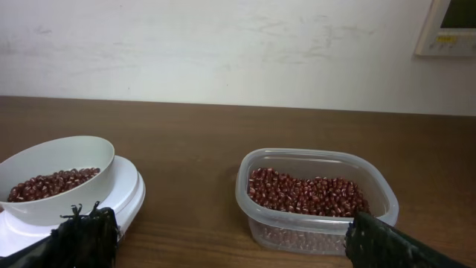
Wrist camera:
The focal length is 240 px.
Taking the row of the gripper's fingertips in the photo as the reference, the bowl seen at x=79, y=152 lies above it.
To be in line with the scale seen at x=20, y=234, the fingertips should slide 22 centimetres left.
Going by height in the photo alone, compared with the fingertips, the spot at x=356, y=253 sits lower.
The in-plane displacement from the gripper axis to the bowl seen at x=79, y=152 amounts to 21 centimetres left and 8 centimetres down.
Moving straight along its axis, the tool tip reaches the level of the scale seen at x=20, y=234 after 11 centimetres.
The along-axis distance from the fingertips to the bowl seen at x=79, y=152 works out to 21 centimetres.
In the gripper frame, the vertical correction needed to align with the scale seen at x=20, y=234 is 13 centimetres down.
